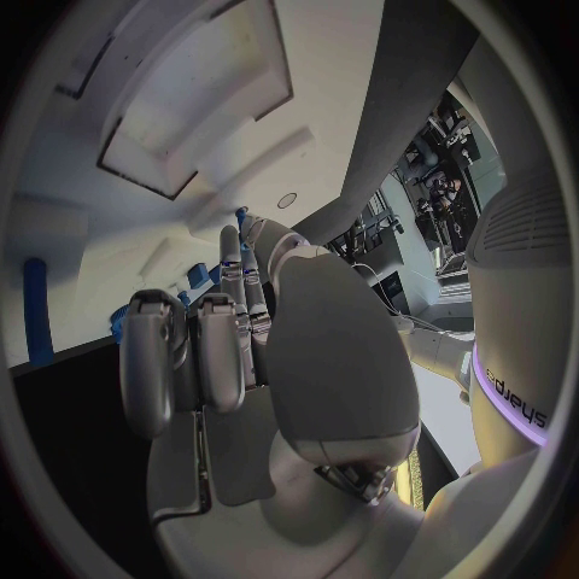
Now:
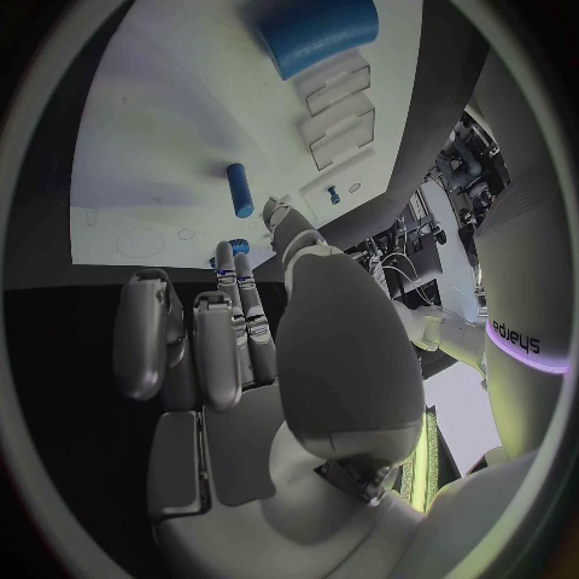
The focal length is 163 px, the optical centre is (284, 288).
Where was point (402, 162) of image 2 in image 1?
[364, 154]
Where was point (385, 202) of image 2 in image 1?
[341, 207]
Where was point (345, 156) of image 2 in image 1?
[253, 151]
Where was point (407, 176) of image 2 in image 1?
[369, 174]
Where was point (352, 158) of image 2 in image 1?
[271, 153]
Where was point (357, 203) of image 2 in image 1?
[300, 218]
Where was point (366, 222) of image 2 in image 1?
[318, 233]
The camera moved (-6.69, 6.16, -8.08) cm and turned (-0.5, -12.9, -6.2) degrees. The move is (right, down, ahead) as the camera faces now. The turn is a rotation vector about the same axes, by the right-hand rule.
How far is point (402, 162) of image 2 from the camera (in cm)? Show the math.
Same point in image 1: (364, 154)
Lens distortion: too large to triangulate
Estimated depth ≈ 20.7 cm
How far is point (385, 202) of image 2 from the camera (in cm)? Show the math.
Same point in image 1: (341, 207)
Lens distortion: too large to triangulate
Estimated depth ≈ 35.0 cm
